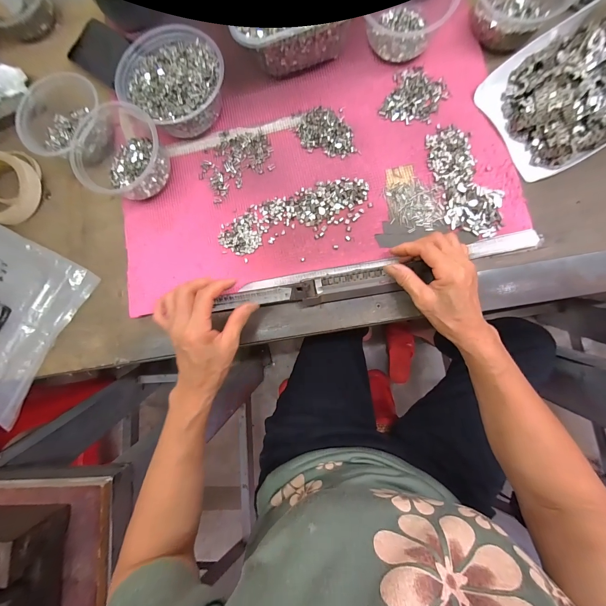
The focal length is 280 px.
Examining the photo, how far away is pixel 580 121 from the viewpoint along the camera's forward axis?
13.29 inches

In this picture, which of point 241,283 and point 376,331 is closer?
point 241,283

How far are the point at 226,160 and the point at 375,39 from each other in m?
0.26

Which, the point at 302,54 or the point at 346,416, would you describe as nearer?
the point at 302,54

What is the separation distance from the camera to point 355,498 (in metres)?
0.28

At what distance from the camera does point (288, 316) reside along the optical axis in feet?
1.24

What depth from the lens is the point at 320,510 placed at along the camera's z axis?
0.863 feet

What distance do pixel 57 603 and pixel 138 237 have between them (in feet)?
1.62

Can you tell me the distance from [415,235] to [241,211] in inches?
9.12

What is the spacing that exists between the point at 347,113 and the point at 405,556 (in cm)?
48.8

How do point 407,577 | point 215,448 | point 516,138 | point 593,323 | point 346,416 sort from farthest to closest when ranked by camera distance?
point 215,448 → point 593,323 → point 346,416 → point 516,138 → point 407,577

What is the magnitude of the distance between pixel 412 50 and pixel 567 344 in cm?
101.6

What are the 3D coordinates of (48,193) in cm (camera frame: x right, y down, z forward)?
(-38.3, -16.5, 42.6)

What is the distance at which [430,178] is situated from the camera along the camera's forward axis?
365 mm

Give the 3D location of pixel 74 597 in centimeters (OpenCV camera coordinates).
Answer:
(-30.5, 39.3, 37.7)

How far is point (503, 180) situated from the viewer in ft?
1.17

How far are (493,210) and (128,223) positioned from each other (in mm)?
482

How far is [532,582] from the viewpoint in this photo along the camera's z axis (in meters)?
0.20

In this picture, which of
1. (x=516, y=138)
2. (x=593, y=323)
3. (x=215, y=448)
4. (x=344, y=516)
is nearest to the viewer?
(x=344, y=516)

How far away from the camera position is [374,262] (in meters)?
0.36

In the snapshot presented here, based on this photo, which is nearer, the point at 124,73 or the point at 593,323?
the point at 124,73

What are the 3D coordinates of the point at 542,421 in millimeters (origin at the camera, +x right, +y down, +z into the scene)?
(251, 124, 296)

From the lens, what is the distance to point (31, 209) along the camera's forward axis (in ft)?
1.36
